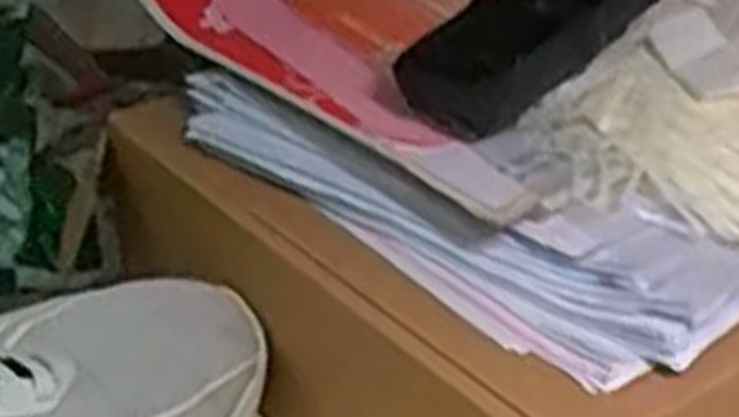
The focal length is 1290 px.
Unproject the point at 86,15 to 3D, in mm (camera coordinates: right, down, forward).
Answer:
(-219, -149, 1009)

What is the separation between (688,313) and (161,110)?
0.734 feet

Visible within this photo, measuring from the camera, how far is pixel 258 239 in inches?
16.99

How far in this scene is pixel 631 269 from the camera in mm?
399

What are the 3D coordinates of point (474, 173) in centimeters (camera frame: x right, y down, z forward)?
(3.5, -1.2, 43.2)

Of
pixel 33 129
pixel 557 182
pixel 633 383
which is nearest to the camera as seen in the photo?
pixel 633 383

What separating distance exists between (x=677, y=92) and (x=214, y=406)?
0.634ft

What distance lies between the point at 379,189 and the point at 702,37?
0.433 ft

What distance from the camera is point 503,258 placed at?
41.4cm

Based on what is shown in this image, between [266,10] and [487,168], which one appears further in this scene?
[266,10]

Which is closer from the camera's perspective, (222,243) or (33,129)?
(222,243)

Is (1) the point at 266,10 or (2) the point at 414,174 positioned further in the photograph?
(1) the point at 266,10

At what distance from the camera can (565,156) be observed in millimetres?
433

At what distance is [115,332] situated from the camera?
17.51 inches

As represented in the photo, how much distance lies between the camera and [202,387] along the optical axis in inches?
16.74

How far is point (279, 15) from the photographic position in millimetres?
540

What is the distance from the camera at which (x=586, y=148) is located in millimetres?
434

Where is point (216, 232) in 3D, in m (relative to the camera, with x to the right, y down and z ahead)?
(-0.053, 0.008, 0.449)

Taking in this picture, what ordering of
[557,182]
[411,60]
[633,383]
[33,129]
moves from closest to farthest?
[633,383] → [557,182] → [411,60] → [33,129]

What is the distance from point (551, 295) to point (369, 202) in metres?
0.076

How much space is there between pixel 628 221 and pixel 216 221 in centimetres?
14.1

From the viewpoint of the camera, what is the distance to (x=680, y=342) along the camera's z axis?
1.253 feet

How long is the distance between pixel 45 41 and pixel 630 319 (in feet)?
1.573
